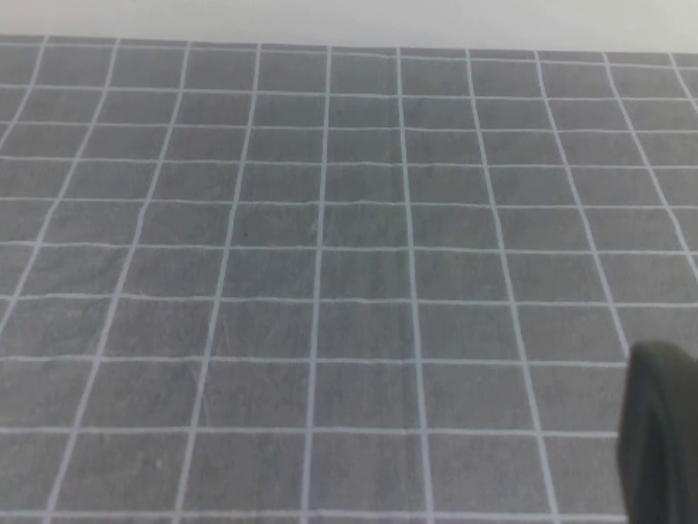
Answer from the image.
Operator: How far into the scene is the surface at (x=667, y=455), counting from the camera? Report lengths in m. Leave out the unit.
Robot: 0.094
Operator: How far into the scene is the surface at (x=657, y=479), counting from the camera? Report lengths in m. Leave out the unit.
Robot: 0.098
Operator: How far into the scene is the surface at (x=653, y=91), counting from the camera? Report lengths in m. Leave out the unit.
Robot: 0.609
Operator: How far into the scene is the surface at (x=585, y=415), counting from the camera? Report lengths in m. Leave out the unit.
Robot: 0.392
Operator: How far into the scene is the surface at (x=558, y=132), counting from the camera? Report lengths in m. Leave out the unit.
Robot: 0.564
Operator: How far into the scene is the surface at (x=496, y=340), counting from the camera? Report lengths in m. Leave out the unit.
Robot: 0.422
